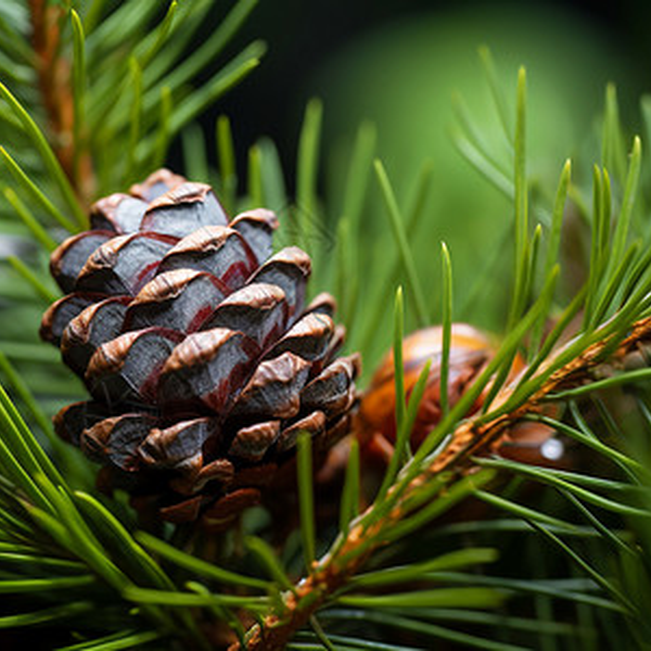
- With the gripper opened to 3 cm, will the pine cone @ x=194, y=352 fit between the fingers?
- no
